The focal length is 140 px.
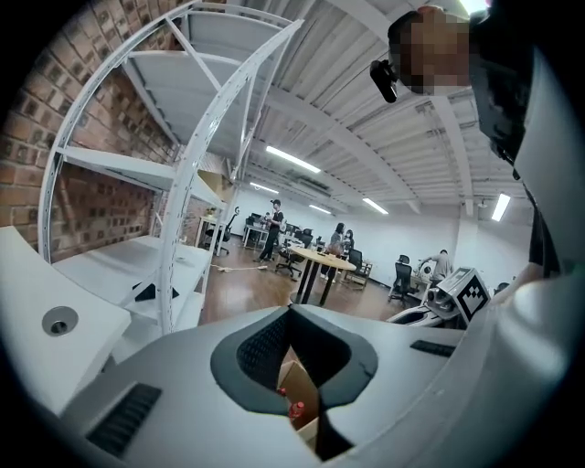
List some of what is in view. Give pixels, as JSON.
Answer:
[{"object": "red cap", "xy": [295, 410]}, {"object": "box", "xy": [299, 378]}]

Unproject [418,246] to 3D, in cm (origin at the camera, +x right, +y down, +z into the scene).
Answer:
(383.8, 46.0, 333.4)

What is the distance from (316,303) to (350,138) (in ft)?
9.215

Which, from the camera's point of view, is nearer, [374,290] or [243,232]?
[374,290]

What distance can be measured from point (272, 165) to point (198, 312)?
4295 millimetres

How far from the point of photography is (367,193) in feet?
13.514

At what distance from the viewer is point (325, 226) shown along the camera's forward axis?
495.9cm

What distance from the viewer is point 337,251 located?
1.779 meters

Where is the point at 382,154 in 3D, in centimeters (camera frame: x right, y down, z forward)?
(178.1, -152.8, 222.9)

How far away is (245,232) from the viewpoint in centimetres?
493.0

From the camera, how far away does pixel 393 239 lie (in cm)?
408.4

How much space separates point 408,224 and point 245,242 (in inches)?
215.47

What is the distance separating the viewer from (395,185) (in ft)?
8.786

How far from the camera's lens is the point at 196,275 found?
60.6 cm

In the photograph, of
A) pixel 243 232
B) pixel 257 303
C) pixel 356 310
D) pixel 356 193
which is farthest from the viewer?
pixel 243 232

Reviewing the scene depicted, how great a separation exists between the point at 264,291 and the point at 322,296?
94.1 centimetres

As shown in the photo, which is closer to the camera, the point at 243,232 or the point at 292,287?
the point at 292,287

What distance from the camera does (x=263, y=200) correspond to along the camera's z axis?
4900 millimetres
